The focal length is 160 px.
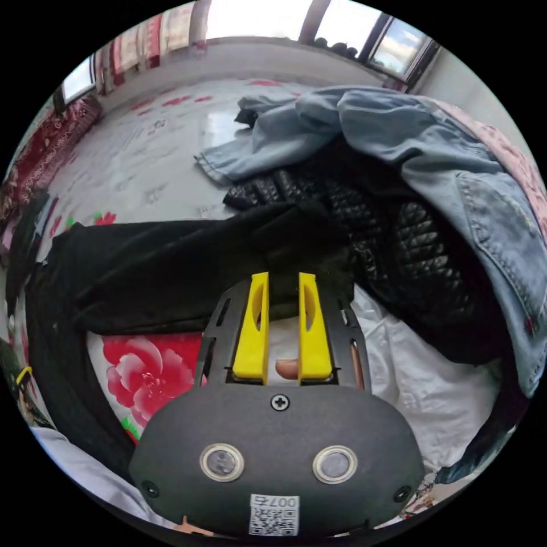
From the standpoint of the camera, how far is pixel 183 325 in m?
0.224

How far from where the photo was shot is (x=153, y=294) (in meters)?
0.227

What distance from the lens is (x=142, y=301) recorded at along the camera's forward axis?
22.4cm

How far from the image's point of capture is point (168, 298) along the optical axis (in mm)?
229

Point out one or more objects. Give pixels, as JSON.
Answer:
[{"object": "white garment", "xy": [439, 393]}, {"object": "denim jacket", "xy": [399, 131]}, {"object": "quilted black jacket", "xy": [410, 256]}]

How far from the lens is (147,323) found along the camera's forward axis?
0.711 ft

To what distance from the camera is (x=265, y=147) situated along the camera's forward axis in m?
0.297

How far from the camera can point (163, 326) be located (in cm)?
21.9

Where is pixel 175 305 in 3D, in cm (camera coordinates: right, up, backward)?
(-16.2, -4.3, -23.0)

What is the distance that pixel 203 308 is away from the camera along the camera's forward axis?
0.763 feet
